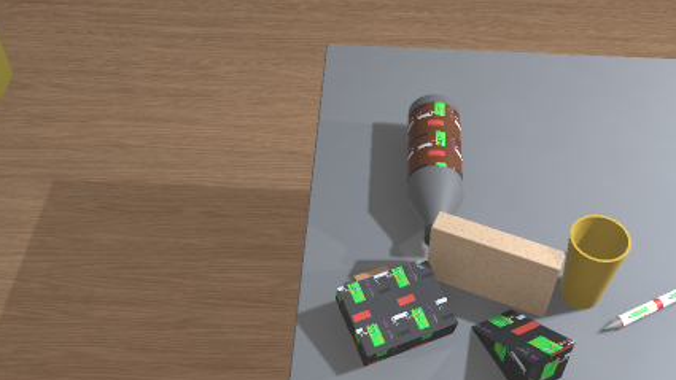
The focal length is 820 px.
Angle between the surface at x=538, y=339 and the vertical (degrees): 53 degrees
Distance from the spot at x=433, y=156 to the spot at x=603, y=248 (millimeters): 234 mm
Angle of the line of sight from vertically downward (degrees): 42 degrees
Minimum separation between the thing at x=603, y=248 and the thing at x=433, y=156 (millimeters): 137 mm
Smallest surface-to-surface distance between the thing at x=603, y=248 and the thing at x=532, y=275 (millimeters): 7 mm
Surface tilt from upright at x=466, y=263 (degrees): 0 degrees
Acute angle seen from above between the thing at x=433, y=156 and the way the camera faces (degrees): 4 degrees
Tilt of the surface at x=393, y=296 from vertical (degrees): 78 degrees
